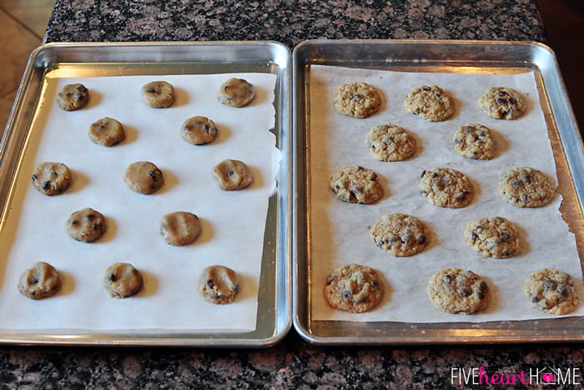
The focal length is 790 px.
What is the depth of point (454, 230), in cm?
89.5
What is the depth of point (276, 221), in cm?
90.0
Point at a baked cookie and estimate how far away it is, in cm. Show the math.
Position in the image: (458, 291)
Edges: (428, 285), (489, 297)
Size in the image = sqrt((489 - 428)^2 + (297 - 285)^2) = 62 px
Physical size ≈ 6.6 cm
Depth = focal length * physical size / size in the image = 790 * 6.6 / 62 = 84.1 cm
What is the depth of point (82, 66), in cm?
102.6
